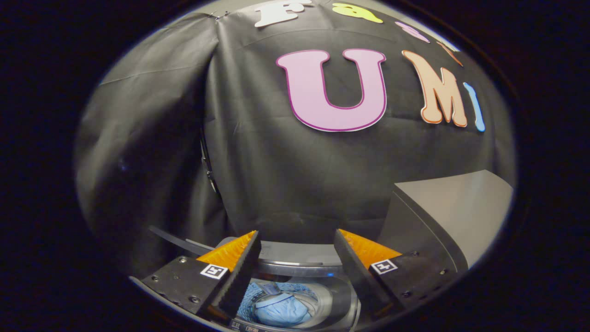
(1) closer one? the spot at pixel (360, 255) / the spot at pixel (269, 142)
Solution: spot at pixel (360, 255)
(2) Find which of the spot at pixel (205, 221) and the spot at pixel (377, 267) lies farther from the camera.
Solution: spot at pixel (205, 221)
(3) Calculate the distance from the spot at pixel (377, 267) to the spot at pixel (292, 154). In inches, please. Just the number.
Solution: 13.8
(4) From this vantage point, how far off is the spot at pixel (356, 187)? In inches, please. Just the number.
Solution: 15.3
